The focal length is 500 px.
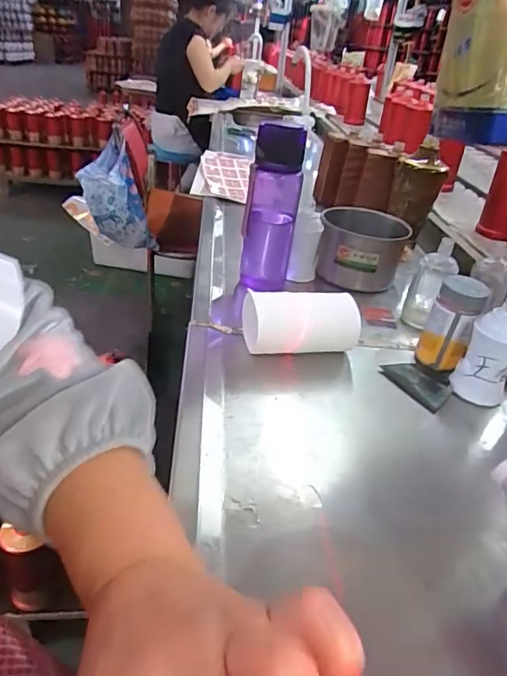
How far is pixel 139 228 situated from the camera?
1425mm

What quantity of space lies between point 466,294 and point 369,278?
20.3 centimetres

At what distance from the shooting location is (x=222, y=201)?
3.571 ft

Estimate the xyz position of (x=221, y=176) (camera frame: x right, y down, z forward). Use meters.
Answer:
(-0.074, -0.369, 1.129)

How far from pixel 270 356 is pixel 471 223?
2.117 feet

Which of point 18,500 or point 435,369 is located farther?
point 435,369

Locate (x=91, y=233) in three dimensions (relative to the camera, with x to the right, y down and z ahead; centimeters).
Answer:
(-73.5, -47.5, 221.8)

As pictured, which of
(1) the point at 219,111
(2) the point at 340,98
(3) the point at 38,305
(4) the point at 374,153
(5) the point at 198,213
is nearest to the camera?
(3) the point at 38,305

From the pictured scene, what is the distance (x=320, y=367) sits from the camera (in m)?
0.593

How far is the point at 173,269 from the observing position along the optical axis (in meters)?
2.223

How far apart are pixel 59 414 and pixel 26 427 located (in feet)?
0.054

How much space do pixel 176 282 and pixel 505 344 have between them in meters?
1.861

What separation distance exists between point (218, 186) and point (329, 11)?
1.220 meters

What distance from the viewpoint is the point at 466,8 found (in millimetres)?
455

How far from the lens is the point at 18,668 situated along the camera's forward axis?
1.059 feet

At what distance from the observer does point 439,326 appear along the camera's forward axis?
0.582 m

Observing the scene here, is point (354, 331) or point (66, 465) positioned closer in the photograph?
point (66, 465)

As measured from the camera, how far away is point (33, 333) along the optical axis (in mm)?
292

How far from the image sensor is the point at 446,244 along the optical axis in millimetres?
670

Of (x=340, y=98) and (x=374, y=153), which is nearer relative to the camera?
(x=374, y=153)

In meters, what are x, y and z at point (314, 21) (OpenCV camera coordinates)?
(0.227, -1.187, 1.869)

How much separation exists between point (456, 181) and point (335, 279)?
742 millimetres

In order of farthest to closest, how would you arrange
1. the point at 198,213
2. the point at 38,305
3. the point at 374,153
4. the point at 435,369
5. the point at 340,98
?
1. the point at 340,98
2. the point at 198,213
3. the point at 374,153
4. the point at 435,369
5. the point at 38,305
